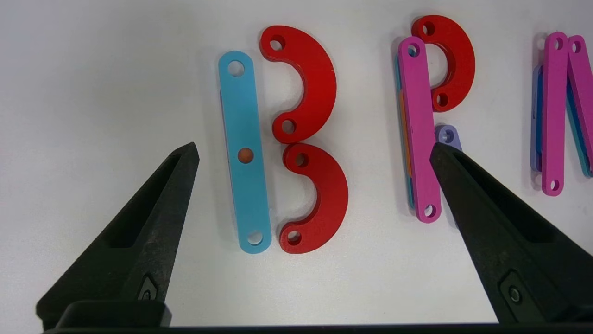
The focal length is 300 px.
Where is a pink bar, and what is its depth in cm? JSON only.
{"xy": [413, 63], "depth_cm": 20.2}
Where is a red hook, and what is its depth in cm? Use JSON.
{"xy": [301, 52], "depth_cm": 18.6}
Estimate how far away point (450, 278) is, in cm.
23.6
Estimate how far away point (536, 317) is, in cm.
7.0
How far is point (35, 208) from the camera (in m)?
0.16
